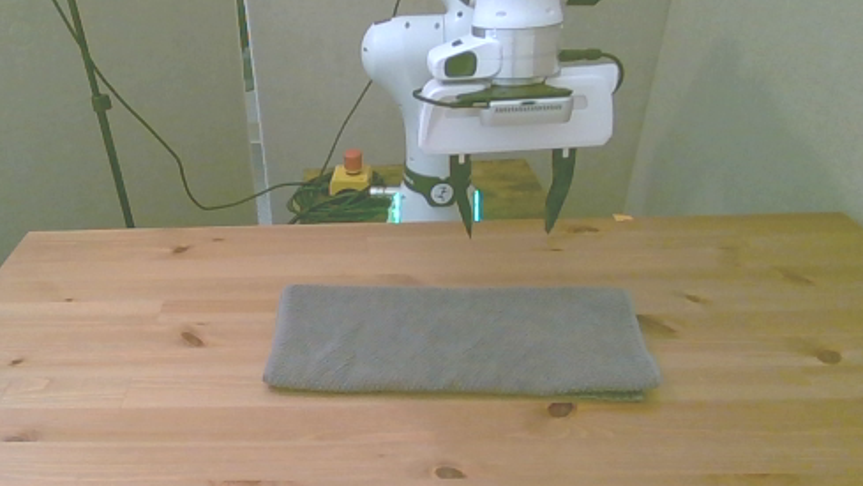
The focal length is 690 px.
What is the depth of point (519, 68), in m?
0.65
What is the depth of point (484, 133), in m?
0.70
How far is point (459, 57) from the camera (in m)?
0.66
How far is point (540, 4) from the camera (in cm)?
62.8
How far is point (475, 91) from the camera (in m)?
0.68
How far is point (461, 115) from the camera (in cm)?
69.8
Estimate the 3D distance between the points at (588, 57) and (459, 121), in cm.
13.8
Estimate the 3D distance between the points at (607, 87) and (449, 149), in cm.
16.4
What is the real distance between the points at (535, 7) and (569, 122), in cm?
12.4
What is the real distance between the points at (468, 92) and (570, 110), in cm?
10.7
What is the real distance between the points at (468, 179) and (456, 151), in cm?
3.7
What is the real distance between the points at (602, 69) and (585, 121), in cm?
5.2
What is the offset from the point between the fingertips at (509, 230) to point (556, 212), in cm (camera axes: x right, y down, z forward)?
4.6, -1.8, -2.4
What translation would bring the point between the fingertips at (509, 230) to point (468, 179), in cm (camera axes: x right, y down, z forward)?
-5.3, -5.2, -3.6
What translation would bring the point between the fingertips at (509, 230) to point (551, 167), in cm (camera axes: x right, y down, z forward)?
3.4, -6.4, -4.4
